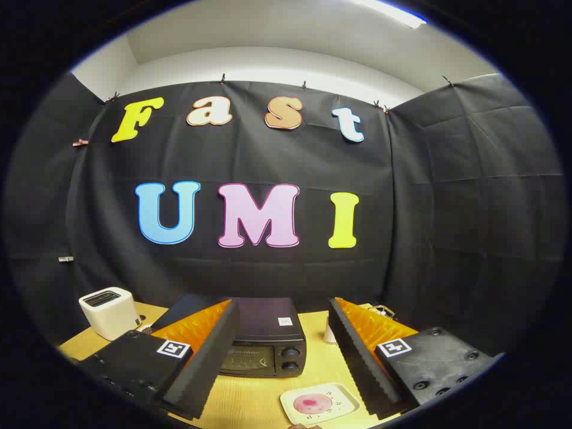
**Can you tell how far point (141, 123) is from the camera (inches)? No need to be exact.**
Approximately 30 inches.

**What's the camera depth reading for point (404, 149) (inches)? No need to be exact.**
Approximately 41 inches.

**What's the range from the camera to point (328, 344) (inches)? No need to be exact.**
Approximately 18 inches.

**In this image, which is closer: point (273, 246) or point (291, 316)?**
Point (291, 316).

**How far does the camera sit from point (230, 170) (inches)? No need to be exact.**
Approximately 34 inches.

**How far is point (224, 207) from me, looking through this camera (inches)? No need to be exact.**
Approximately 33 inches.

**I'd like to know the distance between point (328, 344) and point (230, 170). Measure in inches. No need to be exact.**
Approximately 35 inches.

